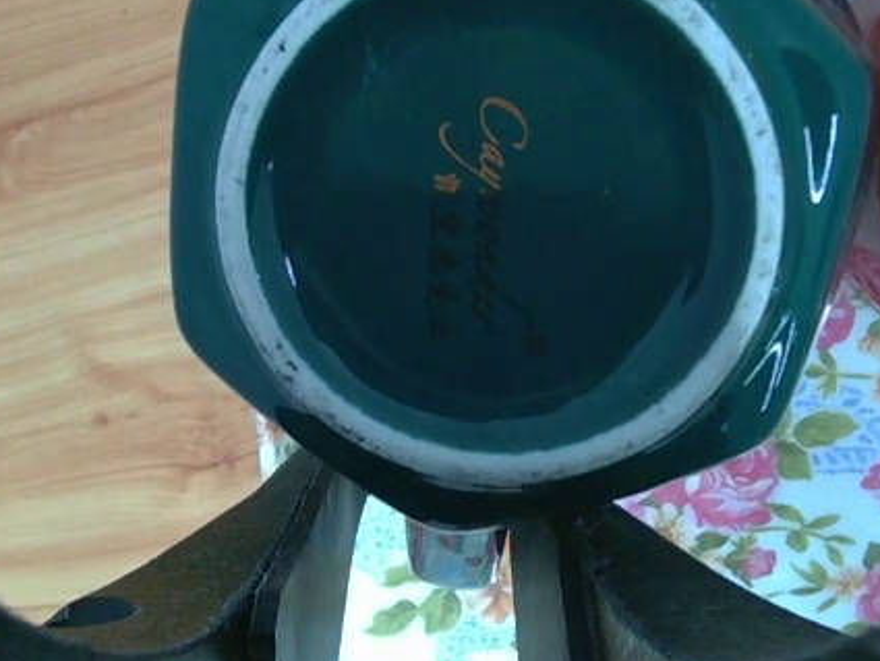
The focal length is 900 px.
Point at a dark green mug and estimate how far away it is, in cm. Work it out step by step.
Position in the image: (522, 127)
Endpoints: (174, 176), (862, 176)
Apparent span = 862 − 174 = 688 px
True span ≈ 6.4 cm
Distance from the camera = focal length × true span ÷ apparent span = 900 × 6.4 ÷ 688 = 8.4 cm
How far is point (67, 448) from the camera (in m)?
0.221
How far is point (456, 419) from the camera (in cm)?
9.1
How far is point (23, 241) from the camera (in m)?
0.204
